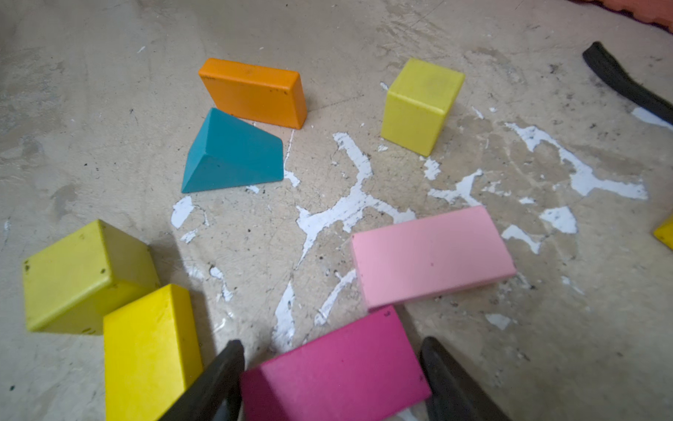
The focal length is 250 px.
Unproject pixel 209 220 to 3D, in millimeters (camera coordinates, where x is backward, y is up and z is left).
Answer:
(-131, -5, 67)

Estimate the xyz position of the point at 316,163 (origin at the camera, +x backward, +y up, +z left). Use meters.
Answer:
(-0.144, 0.025, 0.012)

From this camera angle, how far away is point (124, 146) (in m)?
0.16

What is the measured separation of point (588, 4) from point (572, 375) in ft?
0.84

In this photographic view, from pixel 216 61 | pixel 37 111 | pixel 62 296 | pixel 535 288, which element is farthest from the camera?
pixel 37 111

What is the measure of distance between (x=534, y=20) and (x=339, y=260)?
23.0 centimetres

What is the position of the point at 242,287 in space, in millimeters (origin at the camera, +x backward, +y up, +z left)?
(-114, -34, 44)

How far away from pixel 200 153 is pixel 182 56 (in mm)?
132

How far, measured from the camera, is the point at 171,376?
0.285 feet

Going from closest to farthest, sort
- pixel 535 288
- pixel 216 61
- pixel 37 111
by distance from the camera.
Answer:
1. pixel 535 288
2. pixel 216 61
3. pixel 37 111

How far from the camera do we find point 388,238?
0.11 metres

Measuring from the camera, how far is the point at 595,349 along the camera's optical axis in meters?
0.10

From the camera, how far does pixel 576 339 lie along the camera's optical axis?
100 millimetres

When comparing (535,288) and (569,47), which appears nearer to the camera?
(535,288)

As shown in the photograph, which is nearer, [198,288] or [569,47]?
[198,288]

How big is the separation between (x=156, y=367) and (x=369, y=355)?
7.7 cm

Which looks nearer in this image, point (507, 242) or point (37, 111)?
point (507, 242)

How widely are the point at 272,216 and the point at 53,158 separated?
0.508 feet

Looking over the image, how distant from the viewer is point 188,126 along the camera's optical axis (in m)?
0.16

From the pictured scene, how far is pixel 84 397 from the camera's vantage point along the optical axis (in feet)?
0.32

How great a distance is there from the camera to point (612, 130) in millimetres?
144

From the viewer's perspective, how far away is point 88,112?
173 millimetres

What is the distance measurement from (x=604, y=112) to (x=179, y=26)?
31.9 centimetres
